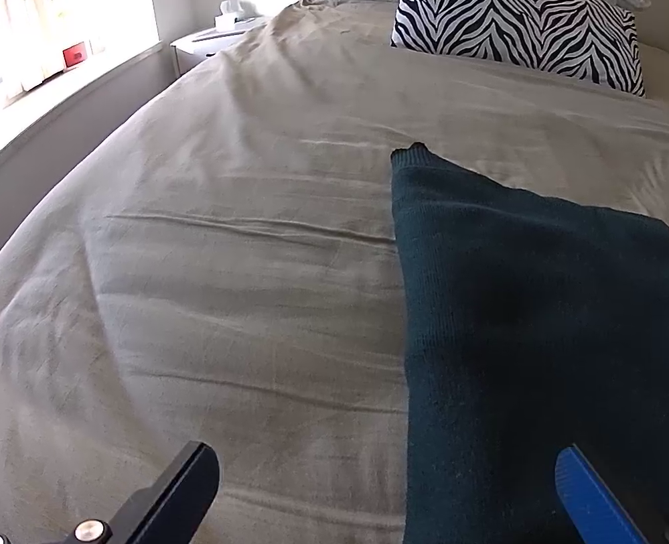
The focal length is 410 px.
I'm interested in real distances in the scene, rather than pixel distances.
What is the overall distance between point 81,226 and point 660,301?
434 millimetres

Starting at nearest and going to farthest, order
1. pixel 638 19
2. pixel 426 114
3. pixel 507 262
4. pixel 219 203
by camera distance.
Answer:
pixel 507 262 < pixel 219 203 < pixel 426 114 < pixel 638 19

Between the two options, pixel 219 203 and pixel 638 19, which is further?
pixel 638 19

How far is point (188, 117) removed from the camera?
437 millimetres

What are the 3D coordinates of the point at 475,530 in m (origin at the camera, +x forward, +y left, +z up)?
(0.125, -0.051, -0.096)

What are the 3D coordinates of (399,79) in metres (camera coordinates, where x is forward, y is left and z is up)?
(0.497, -0.078, 0.256)

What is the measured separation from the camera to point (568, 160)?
1.106 ft

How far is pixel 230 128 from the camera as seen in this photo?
389 millimetres

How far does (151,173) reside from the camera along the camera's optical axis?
34.3 cm

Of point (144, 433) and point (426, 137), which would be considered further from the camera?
point (426, 137)

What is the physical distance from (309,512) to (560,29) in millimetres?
804

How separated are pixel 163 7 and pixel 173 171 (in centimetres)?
147.1

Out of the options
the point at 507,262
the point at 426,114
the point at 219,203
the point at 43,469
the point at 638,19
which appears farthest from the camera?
the point at 638,19

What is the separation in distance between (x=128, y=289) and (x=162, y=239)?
0.045m

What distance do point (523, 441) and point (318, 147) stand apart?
0.918 ft

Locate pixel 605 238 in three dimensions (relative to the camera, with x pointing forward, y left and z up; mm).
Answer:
(242, -187, 29)

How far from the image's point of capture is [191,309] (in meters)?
0.219

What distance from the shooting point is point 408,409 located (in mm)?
170

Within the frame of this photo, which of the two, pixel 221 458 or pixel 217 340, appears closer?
pixel 221 458

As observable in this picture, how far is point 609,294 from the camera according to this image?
0.675 ft

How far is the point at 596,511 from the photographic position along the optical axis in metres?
0.067

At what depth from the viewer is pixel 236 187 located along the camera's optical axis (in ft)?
0.994

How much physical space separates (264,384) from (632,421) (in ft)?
0.589
